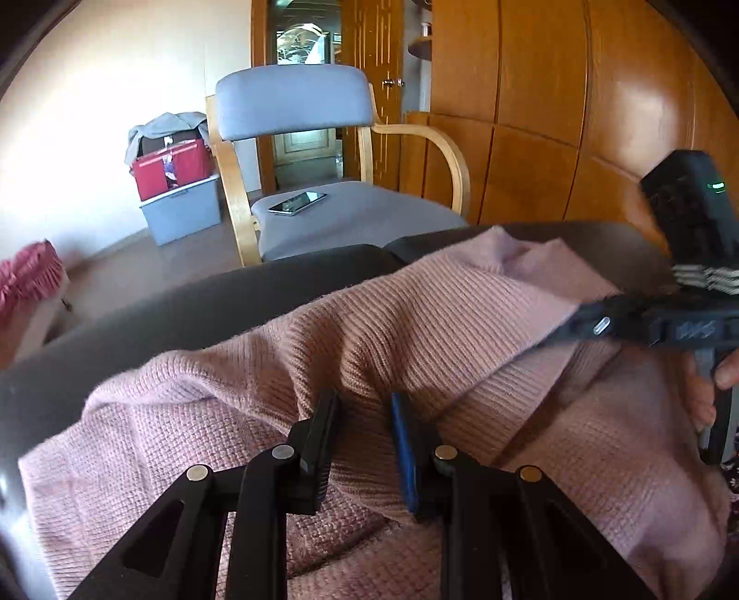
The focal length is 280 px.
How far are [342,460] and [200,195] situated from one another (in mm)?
2016

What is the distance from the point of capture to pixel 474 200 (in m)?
1.165

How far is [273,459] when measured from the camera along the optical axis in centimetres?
7.3

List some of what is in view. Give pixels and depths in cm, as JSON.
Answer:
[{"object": "phone", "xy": [298, 202], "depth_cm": 65.4}, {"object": "pink knitted sweater", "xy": [415, 323], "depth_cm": 15.7}, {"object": "grey box", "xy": [183, 215], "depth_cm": 157.0}, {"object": "grey-cushioned wooden armchair", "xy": [323, 217], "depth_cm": 58.0}]

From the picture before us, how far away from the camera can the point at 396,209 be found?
2.043 ft

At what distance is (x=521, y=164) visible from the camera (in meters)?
0.869

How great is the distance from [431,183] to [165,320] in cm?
146.3

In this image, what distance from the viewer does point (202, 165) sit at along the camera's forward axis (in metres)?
1.413

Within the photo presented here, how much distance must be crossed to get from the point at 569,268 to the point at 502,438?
0.214 m

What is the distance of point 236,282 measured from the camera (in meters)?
0.255

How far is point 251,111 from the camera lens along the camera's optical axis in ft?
1.866

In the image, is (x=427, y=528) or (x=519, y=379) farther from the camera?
(x=519, y=379)

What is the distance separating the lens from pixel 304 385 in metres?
0.125

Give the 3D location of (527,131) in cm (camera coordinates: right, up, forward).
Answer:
(62.1, 72.2, 76.7)

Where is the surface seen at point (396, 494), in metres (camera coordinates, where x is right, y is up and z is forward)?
(0.013, -0.070, 0.100)

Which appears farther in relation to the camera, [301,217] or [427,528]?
[301,217]

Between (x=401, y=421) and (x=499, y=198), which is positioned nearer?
(x=401, y=421)

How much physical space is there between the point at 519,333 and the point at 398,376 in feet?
0.240
